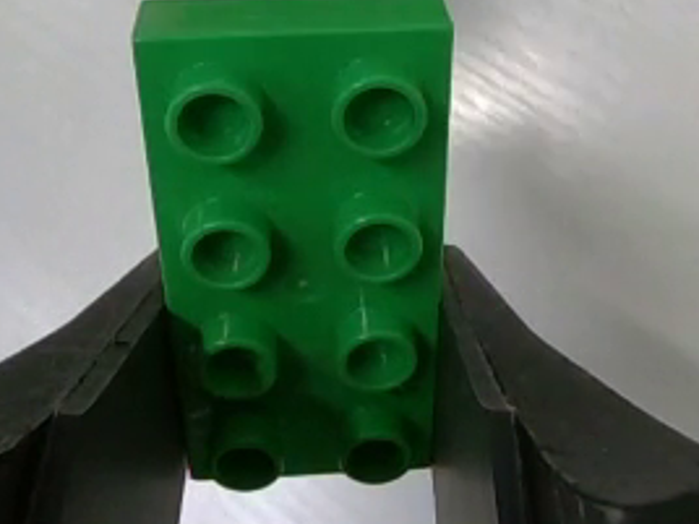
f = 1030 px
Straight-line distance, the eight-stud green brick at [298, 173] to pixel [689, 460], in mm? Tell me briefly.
Straight-line distance, the eight-stud green brick at [298, 173] to pixel [689, 460]: 53 millimeters.
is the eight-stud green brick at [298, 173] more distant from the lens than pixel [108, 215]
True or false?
false
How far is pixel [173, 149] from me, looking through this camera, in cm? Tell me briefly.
In camera coordinates, pixel [173, 149] has a depth of 11.1 centimeters.
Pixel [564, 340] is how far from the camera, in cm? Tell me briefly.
From the viewpoint of this photo, pixel [564, 340] is 21.8 centimeters away.
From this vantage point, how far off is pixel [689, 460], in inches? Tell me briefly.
The distance from the camera to pixel [689, 460] is 3.0 inches.
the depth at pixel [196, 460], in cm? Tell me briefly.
The z-distance from the camera to pixel [196, 460] is 13.6 centimeters.
